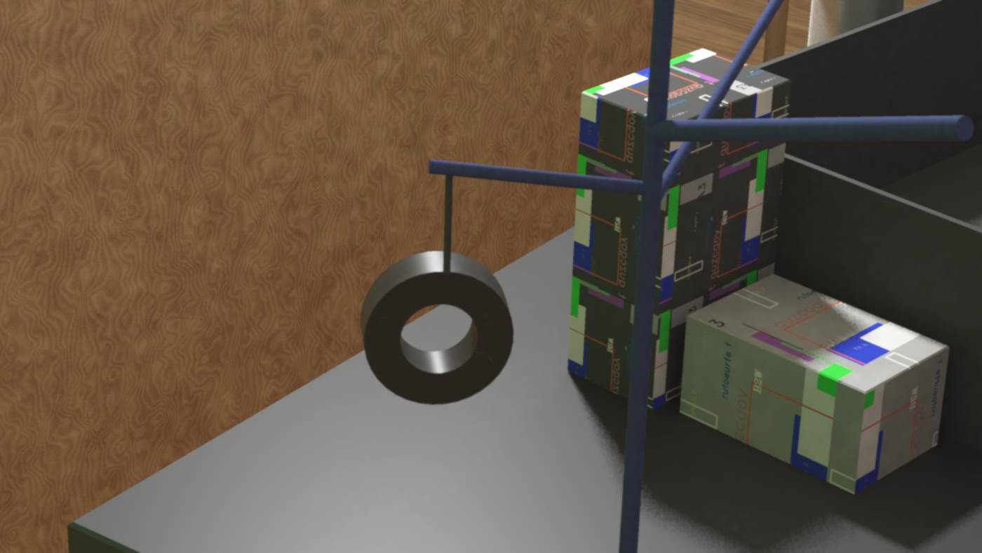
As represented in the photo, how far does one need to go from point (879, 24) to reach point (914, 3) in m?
2.268

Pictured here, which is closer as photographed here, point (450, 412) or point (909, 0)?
point (450, 412)

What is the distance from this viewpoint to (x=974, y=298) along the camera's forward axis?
1227 mm

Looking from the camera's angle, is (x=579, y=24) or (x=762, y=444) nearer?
(x=762, y=444)

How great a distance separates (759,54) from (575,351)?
2.228 meters

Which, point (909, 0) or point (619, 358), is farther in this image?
point (909, 0)

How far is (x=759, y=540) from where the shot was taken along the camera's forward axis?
1.170 m

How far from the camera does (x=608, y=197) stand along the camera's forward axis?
4.119 feet

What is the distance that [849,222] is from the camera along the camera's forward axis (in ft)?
4.173

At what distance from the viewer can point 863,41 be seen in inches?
58.12

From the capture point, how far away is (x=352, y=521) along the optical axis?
117.4cm

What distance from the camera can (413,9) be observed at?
170.4cm

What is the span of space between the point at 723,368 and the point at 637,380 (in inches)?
9.70

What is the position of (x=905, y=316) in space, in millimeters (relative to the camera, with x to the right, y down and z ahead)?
(217, 21, 1263)

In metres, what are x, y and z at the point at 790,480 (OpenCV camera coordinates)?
(0.152, 0.103, 1.222)

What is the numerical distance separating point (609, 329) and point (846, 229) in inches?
5.35

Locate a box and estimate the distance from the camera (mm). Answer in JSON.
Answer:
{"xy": [814, 382], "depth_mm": 1207}

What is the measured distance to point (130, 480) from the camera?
1590 millimetres
